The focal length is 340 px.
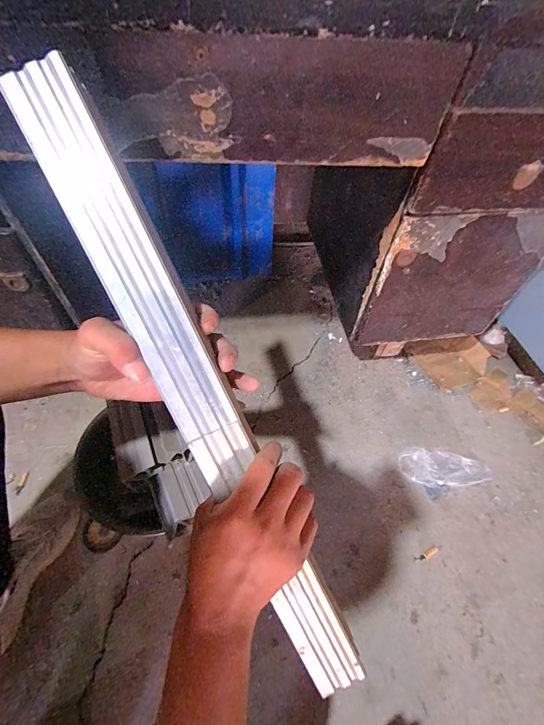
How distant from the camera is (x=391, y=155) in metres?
0.481

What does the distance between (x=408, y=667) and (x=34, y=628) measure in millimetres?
697

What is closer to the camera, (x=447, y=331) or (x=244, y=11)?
(x=244, y=11)

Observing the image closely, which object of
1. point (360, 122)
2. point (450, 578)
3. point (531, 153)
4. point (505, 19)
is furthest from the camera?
point (450, 578)

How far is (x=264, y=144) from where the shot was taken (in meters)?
0.449

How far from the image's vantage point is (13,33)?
1.045ft

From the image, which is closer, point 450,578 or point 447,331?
point 450,578

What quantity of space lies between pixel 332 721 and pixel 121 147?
93.6 centimetres

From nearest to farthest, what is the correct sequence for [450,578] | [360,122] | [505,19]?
[505,19] < [360,122] < [450,578]

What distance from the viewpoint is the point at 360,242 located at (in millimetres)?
1171

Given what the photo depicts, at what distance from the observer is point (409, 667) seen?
608mm

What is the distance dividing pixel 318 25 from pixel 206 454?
417 mm

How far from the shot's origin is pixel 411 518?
766 mm

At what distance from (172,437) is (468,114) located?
2.190 feet

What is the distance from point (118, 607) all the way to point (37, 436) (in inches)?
18.34

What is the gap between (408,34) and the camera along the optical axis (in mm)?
346

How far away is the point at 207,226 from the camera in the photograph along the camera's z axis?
110.9cm

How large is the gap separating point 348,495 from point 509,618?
1.230 ft

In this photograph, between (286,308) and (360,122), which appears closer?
(360,122)

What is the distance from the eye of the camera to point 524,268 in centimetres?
71.9

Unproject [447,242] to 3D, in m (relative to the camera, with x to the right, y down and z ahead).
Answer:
(0.324, -0.221, 0.633)

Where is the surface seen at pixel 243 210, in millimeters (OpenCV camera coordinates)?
(-94, -486, 1091)

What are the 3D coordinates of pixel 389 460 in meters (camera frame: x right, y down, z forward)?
(0.296, 0.247, 0.845)
